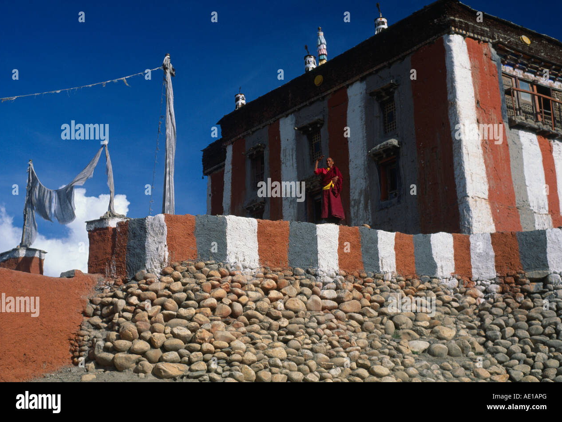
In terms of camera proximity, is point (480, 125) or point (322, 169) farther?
point (480, 125)

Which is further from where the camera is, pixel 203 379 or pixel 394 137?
pixel 394 137

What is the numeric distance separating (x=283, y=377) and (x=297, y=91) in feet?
46.8

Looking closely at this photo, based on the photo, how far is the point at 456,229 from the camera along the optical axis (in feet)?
48.5

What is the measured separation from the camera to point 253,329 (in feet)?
28.0

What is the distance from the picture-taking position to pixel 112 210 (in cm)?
1137

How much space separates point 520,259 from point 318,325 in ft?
14.6

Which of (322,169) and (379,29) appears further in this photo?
(379,29)

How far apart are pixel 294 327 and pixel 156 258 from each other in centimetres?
237

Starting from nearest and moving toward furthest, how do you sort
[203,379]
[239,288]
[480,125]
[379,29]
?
[203,379] < [239,288] < [480,125] < [379,29]

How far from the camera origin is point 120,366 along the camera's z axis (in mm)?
7688

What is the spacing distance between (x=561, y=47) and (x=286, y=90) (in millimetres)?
8907

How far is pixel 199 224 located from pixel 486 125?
9728 mm

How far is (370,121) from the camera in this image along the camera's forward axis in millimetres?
17890

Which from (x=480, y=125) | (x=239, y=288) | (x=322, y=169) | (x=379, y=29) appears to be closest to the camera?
(x=239, y=288)

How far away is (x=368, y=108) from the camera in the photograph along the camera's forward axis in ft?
59.1

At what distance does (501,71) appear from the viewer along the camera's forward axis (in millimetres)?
16841

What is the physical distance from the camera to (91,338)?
8399 mm

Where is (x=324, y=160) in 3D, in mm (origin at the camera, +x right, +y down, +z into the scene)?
(1426, -1642, 19171)

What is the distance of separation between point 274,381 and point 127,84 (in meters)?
8.12

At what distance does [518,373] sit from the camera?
880 centimetres

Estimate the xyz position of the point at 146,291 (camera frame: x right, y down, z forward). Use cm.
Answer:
(-199, 119, 869)

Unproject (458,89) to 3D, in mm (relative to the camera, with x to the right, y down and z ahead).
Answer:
(4736, -3240, 15678)
